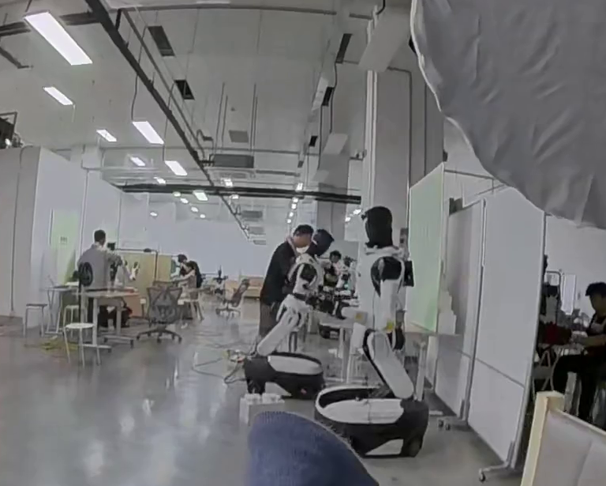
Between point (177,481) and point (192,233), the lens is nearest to point (177,481).
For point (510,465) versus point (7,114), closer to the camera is point (510,465).
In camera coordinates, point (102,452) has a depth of 2.31 meters.
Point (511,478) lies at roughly 2.20 meters from the camera.
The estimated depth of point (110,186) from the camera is 6.72 meters.
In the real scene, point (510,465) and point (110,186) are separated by 6.60 meters, point to point.
